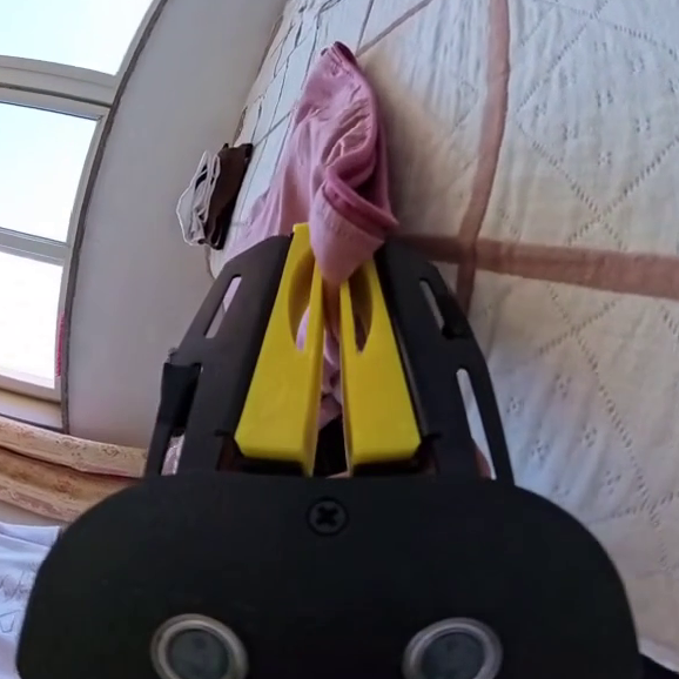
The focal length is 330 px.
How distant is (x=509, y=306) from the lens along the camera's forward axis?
108 millimetres

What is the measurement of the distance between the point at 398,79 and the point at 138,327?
1207 mm

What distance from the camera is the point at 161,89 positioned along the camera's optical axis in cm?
83.6

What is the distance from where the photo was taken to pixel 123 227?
95.4 centimetres

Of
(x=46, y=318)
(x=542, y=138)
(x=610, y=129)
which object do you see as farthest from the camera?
(x=46, y=318)

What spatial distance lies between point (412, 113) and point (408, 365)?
0.495 feet

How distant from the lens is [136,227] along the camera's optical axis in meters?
0.97

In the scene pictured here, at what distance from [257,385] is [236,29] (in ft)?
4.71

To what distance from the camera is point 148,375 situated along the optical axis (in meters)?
1.14

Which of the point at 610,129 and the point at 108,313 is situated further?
the point at 108,313

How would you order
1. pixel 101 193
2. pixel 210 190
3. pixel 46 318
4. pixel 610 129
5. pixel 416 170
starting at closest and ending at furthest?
pixel 610 129 → pixel 416 170 → pixel 210 190 → pixel 101 193 → pixel 46 318

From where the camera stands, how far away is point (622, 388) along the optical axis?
0.240 feet

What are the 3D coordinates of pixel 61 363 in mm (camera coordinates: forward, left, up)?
(998, 1050, -145)

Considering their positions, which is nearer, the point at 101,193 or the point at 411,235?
the point at 411,235

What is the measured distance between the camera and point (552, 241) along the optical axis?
91mm

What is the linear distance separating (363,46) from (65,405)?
4.896 feet

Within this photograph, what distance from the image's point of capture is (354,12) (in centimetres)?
24.8

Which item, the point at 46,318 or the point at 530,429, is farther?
the point at 46,318

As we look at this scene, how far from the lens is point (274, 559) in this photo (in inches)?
1.84

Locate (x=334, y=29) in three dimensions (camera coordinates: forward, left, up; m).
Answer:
(0.295, 0.006, 0.388)

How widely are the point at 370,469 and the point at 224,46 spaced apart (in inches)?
55.66

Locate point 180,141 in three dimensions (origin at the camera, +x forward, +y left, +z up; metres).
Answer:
(0.929, 0.570, 0.671)

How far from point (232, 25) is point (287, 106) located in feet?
3.06
